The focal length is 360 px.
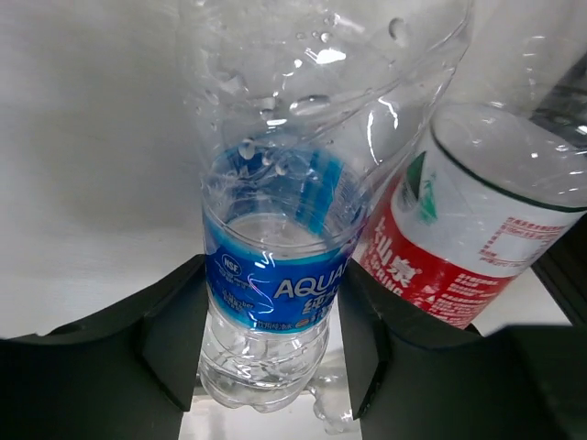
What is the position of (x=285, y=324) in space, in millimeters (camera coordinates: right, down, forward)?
(0, 36, 129)

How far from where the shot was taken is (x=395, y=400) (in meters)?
0.066

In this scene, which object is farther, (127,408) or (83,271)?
(83,271)

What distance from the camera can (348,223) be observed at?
11.4 cm

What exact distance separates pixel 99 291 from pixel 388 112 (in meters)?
0.165

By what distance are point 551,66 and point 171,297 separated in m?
0.170

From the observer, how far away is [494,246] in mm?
126

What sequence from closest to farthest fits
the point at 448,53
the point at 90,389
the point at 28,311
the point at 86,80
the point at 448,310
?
1. the point at 90,389
2. the point at 86,80
3. the point at 448,53
4. the point at 448,310
5. the point at 28,311

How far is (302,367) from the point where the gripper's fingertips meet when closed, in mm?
48

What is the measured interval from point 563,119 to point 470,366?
0.556ft

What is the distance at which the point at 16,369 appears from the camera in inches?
1.88

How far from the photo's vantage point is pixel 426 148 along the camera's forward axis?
0.434 feet

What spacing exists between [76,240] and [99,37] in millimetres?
90

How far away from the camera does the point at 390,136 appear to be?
0.150 meters

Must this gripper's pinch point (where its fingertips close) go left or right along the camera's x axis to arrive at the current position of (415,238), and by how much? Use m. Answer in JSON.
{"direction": "right", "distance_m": 0.057}

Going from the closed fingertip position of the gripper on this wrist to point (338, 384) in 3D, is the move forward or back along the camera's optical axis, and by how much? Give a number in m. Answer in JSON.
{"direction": "forward", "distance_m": 0.165}

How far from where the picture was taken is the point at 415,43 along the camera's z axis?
0.125m

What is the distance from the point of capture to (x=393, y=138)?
151mm

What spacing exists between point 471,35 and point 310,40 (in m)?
0.062

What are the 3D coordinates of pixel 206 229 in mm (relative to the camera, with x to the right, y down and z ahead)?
(-26, 2, 118)

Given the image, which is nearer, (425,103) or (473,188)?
(473,188)

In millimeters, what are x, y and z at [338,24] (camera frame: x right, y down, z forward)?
(17, -63, 113)

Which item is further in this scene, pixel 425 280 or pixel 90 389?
pixel 425 280

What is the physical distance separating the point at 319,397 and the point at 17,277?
25.5cm

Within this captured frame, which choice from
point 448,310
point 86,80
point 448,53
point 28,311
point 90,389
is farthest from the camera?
point 28,311

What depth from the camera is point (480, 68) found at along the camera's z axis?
0.455 feet

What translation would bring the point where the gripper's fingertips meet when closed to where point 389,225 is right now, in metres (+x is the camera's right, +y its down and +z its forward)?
(0.051, -0.016, 0.010)
